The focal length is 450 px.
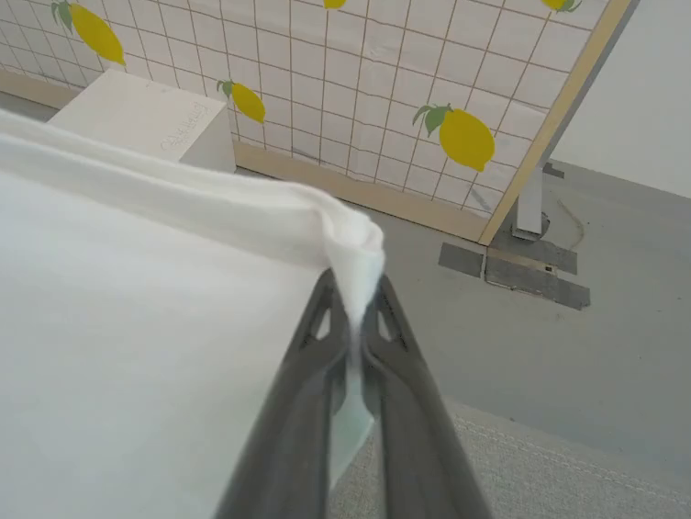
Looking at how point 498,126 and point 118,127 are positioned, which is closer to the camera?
point 498,126

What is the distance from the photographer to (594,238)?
2.670 feet

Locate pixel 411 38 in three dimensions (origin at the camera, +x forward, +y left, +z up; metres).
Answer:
(0.537, -0.081, 0.270)

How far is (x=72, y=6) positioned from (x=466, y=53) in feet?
1.961

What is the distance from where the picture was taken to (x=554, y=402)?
645 millimetres

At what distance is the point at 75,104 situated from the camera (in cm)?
68.6

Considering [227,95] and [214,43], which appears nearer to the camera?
[214,43]

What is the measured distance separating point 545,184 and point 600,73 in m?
0.247

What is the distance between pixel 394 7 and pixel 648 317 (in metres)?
0.616

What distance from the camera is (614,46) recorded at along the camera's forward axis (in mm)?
630

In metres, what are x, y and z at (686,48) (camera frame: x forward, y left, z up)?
(0.605, -0.473, 0.292)

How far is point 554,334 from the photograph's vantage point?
70.1 centimetres

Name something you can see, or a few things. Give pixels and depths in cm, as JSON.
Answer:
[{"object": "lemon-print panel", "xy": [337, 30], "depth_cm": 55.9}]

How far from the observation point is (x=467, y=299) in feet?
2.382

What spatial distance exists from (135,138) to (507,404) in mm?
658

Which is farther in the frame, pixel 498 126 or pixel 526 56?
pixel 498 126

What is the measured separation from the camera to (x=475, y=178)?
2.207 ft

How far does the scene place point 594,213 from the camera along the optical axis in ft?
2.775
